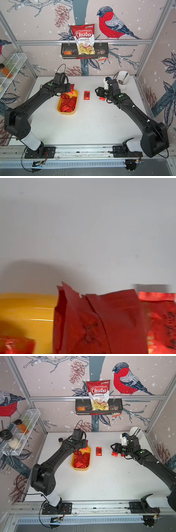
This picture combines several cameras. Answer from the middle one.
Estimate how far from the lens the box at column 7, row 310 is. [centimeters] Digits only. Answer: 23.1
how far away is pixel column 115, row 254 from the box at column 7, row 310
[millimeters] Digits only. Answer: 173
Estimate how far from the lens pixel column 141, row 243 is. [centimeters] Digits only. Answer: 34.5
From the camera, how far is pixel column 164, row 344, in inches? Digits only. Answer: 10.9
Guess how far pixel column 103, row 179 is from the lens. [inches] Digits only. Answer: 14.5
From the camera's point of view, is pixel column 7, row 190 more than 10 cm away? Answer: yes
